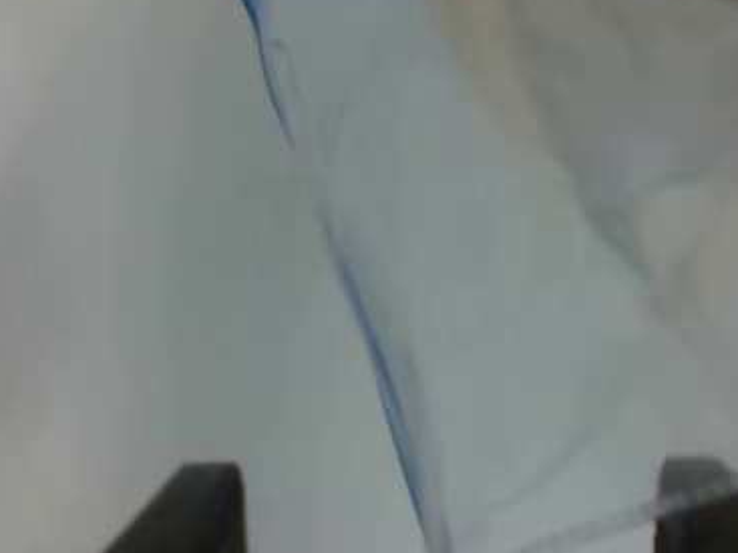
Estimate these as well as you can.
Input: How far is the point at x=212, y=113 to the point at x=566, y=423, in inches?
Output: A string stretched from the point at x=212, y=113 to the point at x=566, y=423 would measure 7.7 in.
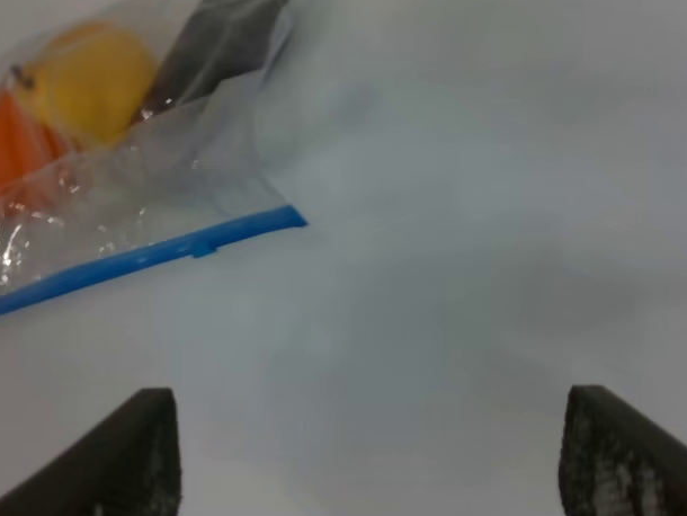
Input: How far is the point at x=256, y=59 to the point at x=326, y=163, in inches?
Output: A string stretched from the point at x=256, y=59 to the point at x=326, y=163 would measure 2.3 in.
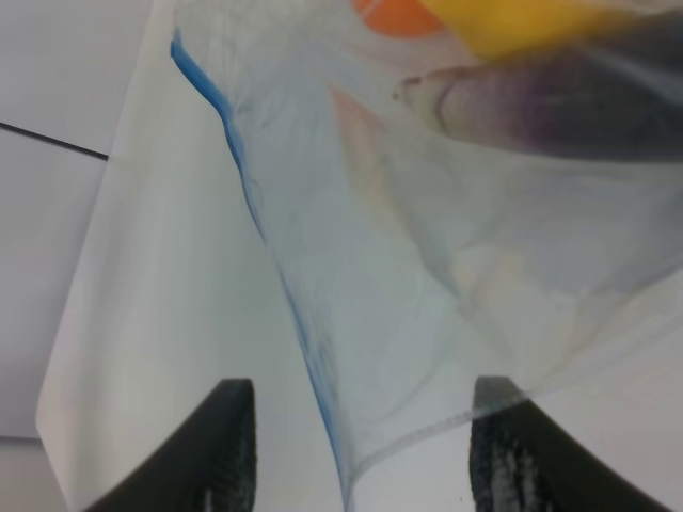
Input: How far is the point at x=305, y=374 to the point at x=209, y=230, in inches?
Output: A string stretched from the point at x=305, y=374 to the point at x=209, y=230 would measure 6.2 in.
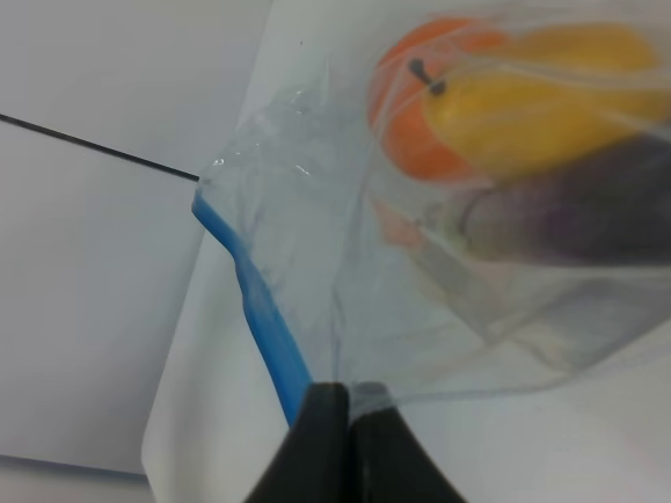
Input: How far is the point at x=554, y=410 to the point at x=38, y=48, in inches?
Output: A string stretched from the point at x=554, y=410 to the point at x=38, y=48 would measure 24.0 in.
